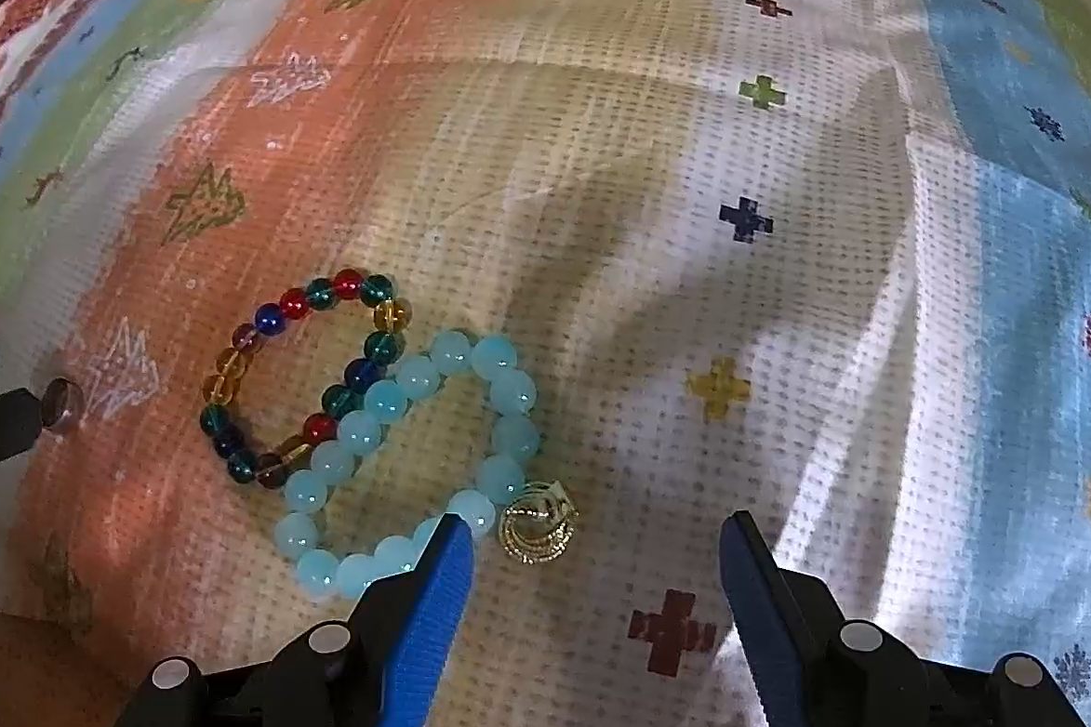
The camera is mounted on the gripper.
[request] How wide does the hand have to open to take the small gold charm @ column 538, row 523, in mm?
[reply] 19mm
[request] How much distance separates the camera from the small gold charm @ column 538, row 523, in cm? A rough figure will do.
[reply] 13cm
